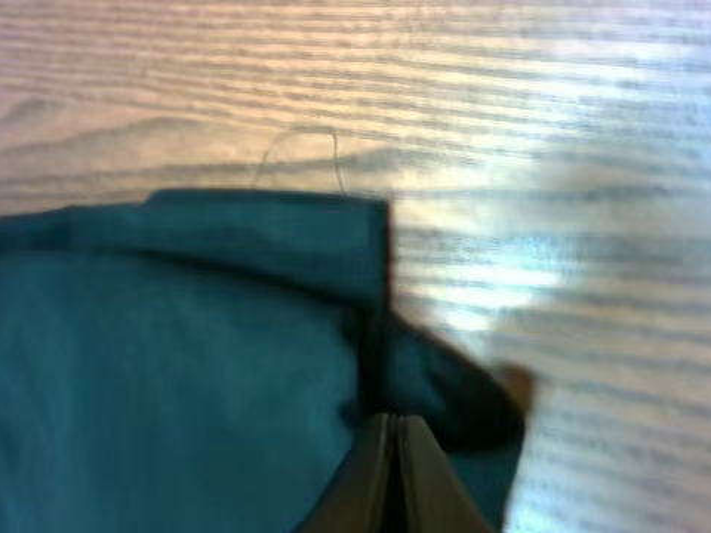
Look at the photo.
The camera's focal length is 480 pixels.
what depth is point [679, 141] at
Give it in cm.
11.9 centimeters

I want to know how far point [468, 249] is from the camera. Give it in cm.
14.7 centimeters

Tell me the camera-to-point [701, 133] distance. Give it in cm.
11.6 centimeters

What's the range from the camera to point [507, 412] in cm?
14.6 centimeters

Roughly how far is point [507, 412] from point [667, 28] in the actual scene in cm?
11.6 centimeters

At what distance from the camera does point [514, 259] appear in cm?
14.1 centimeters

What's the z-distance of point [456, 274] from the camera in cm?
15.0 centimeters

